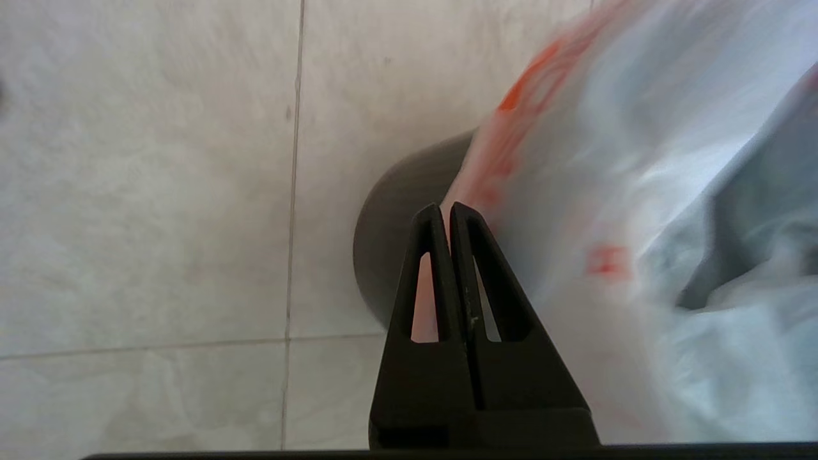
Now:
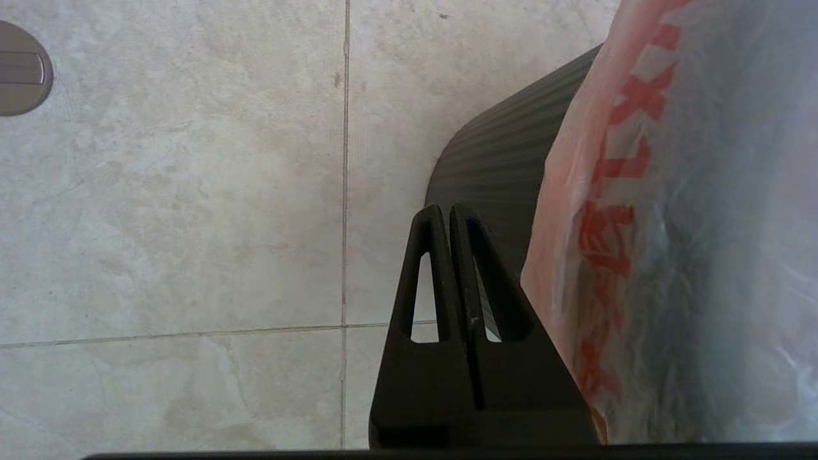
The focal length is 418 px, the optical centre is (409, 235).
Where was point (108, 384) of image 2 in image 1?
[46, 400]
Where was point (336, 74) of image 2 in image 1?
[287, 108]
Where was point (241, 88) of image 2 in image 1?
[196, 116]
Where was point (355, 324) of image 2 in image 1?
[298, 337]
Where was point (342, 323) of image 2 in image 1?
[286, 337]
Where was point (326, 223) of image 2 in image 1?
[273, 244]
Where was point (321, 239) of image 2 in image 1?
[269, 258]
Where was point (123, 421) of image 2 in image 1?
[60, 436]
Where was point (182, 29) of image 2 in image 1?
[140, 58]
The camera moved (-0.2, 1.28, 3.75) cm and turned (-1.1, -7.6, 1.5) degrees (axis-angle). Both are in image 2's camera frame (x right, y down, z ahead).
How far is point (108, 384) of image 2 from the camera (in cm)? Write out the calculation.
Same point in image 1: (46, 400)
Lens distortion: small
With the camera's turn undone = (46, 400) rotated by (1.1, 7.6, -1.5) degrees = (139, 383)
Shift in x = 139 - 108 = 31 px
Pixels from centre = 139 - 409 = -270 px
Depth = (focal length * move right - pixels from centre * move ahead) / shift = (418 * (-0.2) - (-270) * 3.75) / 31 = (-83.6 - (-1012.5)) / 31 = 928.9 / 31 = 30.0 cm
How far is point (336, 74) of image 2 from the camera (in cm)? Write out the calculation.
Same point in image 1: (287, 108)
Lens distortion: small
With the camera's turn undone = (287, 108) rotated by (1.1, 7.6, -1.5) degrees = (341, 106)
Shift in y = 106 - 74 = 32 px
Pixels from centre = 106 - 235 = -129 px
Depth = (focal length * move down - pixels from centre * move ahead) / shift = (418 * 1.28 - (-129) * 3.75) / 32 = (535.04 - (-483.75)) / 32 = 1018.79 / 32 = 31.8 cm
